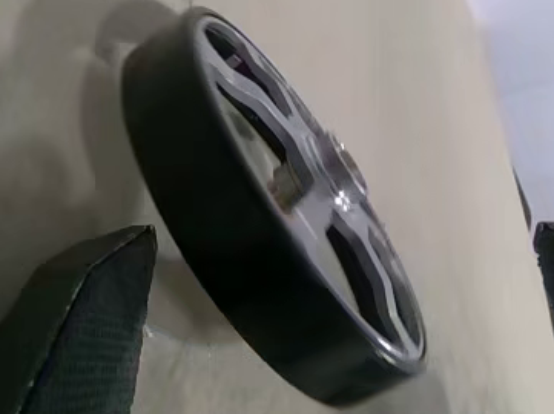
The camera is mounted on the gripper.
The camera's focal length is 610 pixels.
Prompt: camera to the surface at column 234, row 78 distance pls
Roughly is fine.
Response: 0.12 meters.

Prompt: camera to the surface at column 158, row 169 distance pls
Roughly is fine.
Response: 0.09 meters.

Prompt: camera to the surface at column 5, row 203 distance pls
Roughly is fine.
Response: 0.09 meters.

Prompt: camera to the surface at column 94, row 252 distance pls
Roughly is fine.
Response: 0.09 meters.

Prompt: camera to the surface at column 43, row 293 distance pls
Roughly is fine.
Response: 0.08 meters.

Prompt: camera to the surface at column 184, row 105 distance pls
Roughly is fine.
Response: 0.09 meters.

